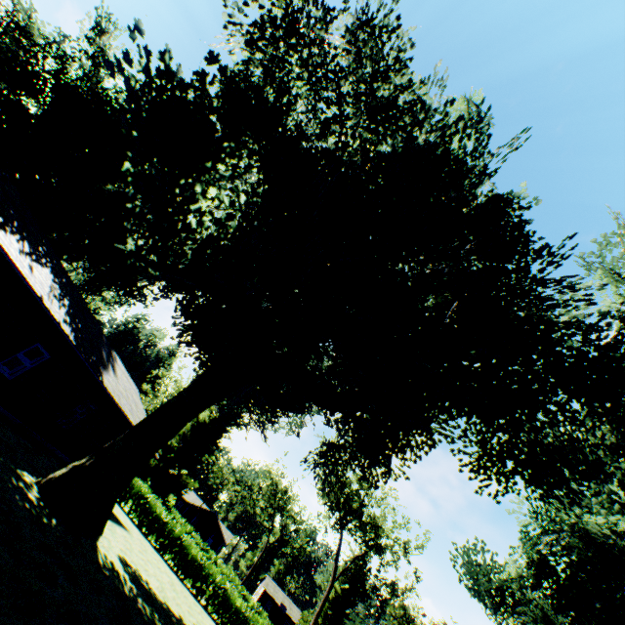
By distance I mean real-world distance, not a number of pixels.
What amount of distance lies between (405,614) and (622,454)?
64.6 metres

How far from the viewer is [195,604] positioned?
19.1 metres

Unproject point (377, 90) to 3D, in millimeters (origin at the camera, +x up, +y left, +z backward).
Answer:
(11408, -3335, -16047)

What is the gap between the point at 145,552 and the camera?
58.9ft

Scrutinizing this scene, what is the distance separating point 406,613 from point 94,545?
240ft

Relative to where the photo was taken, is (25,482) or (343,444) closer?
(25,482)

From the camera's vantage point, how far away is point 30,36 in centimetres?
2283

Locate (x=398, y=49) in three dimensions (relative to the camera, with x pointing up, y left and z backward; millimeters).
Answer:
(13199, -4334, -15672)

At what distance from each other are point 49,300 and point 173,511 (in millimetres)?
43733

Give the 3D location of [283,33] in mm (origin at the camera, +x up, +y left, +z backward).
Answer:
(13062, 1350, -14641)

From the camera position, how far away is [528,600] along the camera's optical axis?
2036cm

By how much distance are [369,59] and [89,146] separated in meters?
24.4

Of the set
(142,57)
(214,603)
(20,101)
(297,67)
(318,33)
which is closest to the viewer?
(142,57)

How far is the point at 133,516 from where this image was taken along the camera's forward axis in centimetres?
2377

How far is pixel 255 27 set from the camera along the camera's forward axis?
13.4m

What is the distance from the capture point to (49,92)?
2578cm

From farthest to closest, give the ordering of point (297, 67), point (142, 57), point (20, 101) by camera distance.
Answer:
point (20, 101) → point (297, 67) → point (142, 57)

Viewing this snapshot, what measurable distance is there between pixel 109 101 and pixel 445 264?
1286 inches

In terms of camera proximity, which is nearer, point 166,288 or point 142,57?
point 142,57

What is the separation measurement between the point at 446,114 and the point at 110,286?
34434mm

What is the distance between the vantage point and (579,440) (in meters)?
16.4

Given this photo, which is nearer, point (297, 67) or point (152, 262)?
point (152, 262)

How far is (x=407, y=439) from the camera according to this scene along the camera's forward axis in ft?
62.6
